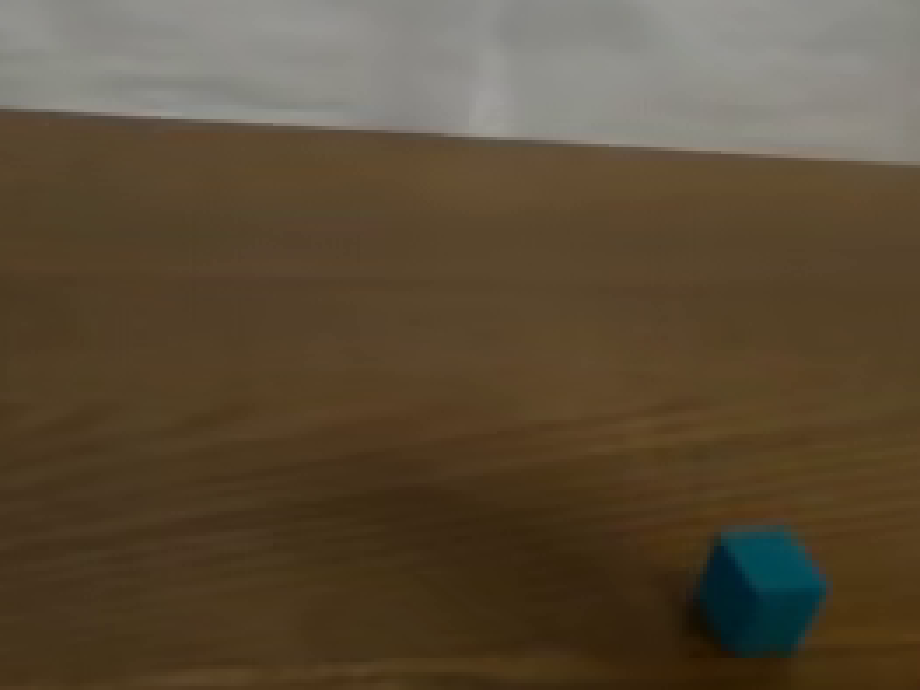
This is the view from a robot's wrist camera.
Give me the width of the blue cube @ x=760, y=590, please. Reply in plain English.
The true width of the blue cube @ x=760, y=590 is 0.037 meters.
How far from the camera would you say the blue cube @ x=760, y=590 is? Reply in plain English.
Seen from the camera, the blue cube @ x=760, y=590 lies at a depth of 0.342 meters.
